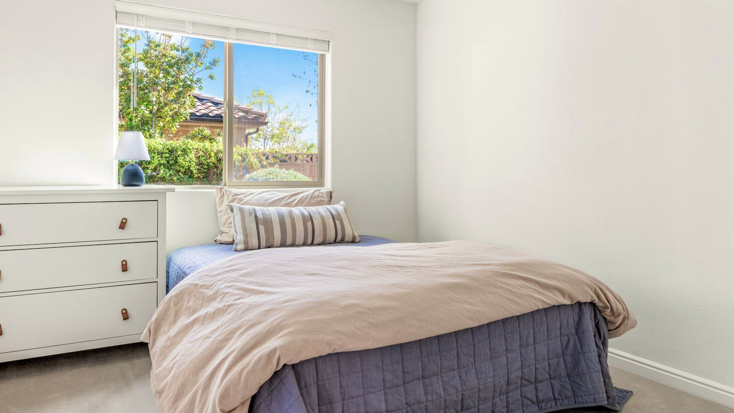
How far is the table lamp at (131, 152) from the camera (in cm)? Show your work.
Edge pixels: (131, 131), (131, 186)
Physical span ≈ 31.8 cm
Apparent span = 186 − 131 = 55 px
Focal length ≈ 510 px
Distance from the camera = focal length × physical span ÷ apparent span = 510 × 31.8 ÷ 55 = 294.9 cm
